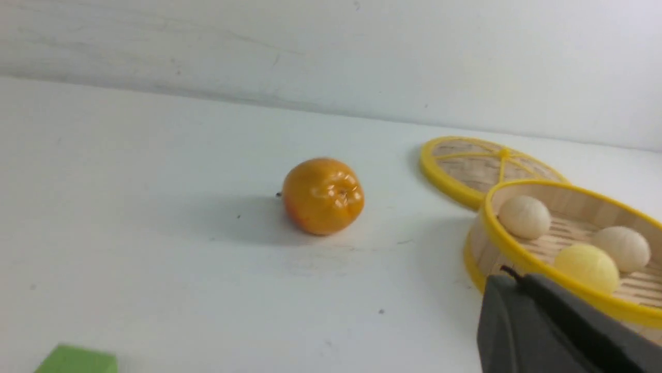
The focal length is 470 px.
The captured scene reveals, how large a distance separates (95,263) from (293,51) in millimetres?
461

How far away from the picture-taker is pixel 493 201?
19.62 inches

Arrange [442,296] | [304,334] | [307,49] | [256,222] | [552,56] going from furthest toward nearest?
[552,56] → [307,49] → [256,222] → [442,296] → [304,334]

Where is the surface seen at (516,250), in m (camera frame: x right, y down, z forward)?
(0.159, 0.051, 0.408)

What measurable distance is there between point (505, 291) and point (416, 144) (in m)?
0.649

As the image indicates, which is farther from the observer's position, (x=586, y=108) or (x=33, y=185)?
(x=586, y=108)

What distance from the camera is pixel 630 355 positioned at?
85 millimetres

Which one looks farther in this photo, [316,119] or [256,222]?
[316,119]

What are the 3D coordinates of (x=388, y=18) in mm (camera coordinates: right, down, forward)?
(84, -267, 719)

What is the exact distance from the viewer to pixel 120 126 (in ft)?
1.951

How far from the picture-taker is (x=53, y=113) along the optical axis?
1.923 feet

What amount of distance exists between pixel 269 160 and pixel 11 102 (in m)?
0.334

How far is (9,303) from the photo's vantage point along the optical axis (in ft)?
1.092

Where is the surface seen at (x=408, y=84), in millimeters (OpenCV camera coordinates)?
(126, -182, 790)

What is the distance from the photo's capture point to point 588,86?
846mm

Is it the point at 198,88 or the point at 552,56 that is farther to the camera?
the point at 552,56

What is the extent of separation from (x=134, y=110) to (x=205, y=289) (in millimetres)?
364

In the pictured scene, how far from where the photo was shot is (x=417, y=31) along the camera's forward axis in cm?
73.8

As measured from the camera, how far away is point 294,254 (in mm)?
441

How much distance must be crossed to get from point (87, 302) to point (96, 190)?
15.4 cm

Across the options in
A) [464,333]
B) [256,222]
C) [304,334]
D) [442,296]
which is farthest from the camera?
[256,222]

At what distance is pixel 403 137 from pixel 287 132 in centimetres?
19.5

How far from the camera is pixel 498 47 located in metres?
0.775
